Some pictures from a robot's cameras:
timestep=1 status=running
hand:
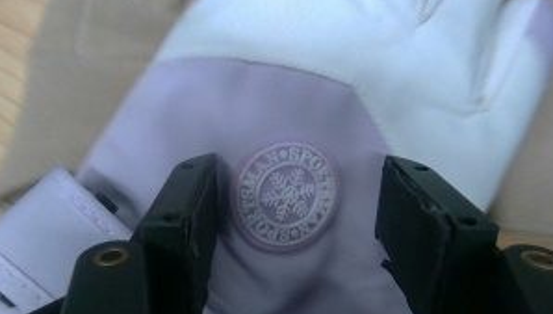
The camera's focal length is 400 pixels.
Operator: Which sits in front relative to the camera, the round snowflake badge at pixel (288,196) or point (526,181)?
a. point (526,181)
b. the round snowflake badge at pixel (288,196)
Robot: b
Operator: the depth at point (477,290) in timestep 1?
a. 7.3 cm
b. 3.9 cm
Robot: a
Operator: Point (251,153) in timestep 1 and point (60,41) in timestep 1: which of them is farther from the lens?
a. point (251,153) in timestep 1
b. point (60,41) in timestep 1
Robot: b
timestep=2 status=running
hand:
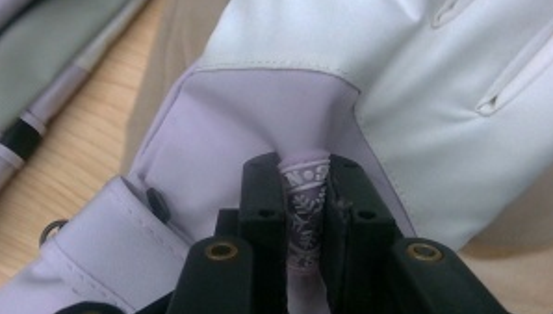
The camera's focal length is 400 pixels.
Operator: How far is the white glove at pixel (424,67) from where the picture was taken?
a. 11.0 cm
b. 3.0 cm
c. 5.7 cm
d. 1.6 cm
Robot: a
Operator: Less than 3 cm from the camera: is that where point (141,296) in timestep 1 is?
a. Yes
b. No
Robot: b
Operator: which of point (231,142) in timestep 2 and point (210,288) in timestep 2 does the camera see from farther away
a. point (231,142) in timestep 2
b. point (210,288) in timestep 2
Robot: a
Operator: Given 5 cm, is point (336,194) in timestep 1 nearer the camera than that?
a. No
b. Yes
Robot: a
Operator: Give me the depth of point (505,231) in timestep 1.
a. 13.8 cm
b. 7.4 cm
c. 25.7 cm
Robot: a
